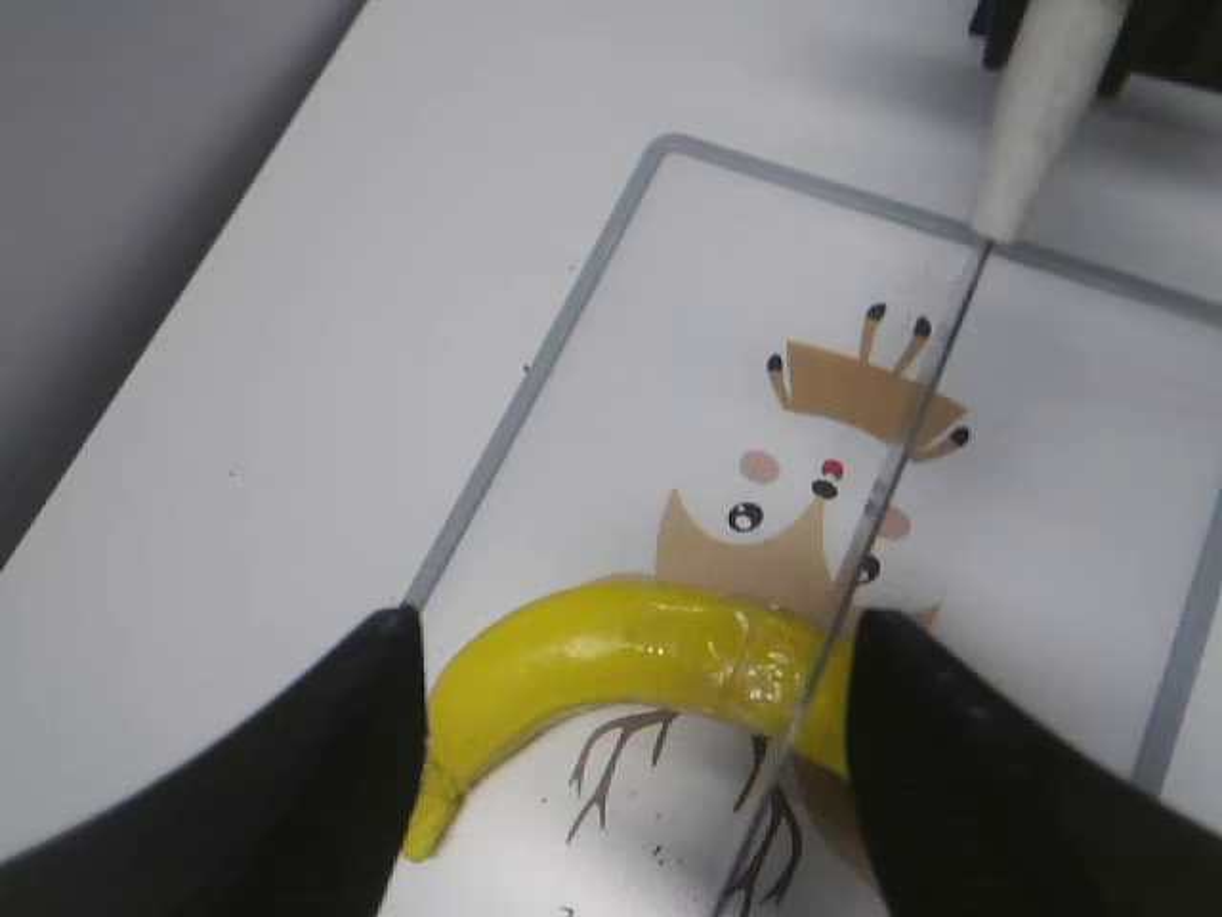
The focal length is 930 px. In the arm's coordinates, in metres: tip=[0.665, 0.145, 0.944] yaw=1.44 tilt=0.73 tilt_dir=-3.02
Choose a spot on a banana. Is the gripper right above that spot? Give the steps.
Banana: at (611, 648)
Going straight down, the gripper lands at: (734, 729)
Gap right in the picture ≈ -0.033 m
Gap up in the picture ≈ 0.021 m
Picture right, in the arm's axes = (cos(yaw), sin(yaw)) = (cos(1.44), sin(1.44)) = (0.130, 0.991)
Picture up, in the arm's axes = (-sin(yaw), cos(yaw)) = (-0.991, 0.130)
Move = gap right × picture right + gap up × picture up = -0.033 × (0.130, 0.991) + 0.021 × (-0.991, 0.130) = (-0.025, -0.030) m
Target = tip + move = (0.665, 0.145) + (-0.025, -0.030) = (0.640, 0.115) m
Distance to move = √((-0.025)² + (-0.030)²) = 0.039 m
Lined up (within 0.02 m)? 0.039 ≥ 0.02, so no
